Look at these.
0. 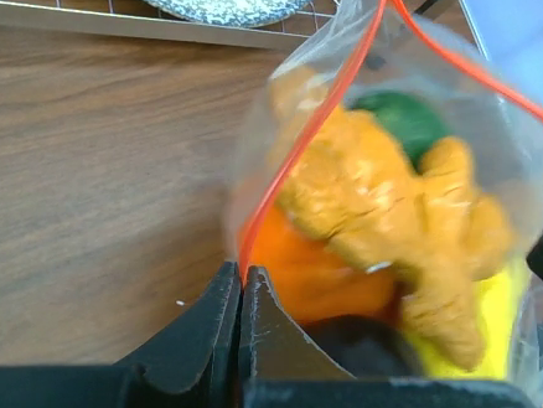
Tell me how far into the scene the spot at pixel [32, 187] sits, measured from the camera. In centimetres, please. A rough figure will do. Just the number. 35
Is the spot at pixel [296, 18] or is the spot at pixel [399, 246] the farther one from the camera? spot at pixel [296, 18]
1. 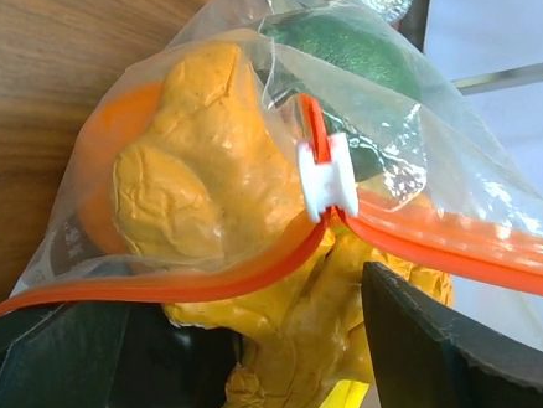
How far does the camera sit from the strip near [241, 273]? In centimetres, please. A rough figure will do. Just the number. 12
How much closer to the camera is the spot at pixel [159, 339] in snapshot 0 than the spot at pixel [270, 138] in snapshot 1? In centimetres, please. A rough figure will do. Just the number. 6
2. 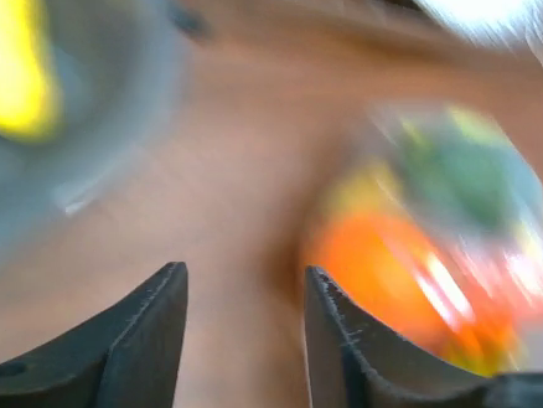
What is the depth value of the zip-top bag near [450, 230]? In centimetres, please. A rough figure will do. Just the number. 25
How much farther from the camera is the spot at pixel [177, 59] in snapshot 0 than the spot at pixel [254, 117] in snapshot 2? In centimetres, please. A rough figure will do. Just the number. 8
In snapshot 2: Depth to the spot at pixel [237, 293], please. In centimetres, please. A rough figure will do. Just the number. 32
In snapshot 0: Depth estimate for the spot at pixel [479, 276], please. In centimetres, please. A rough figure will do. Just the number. 19
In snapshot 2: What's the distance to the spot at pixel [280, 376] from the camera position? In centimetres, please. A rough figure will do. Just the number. 32
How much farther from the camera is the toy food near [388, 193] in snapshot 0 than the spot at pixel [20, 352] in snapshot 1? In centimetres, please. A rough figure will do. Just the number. 8
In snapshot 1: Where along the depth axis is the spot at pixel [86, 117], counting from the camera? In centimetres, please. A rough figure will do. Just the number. 22
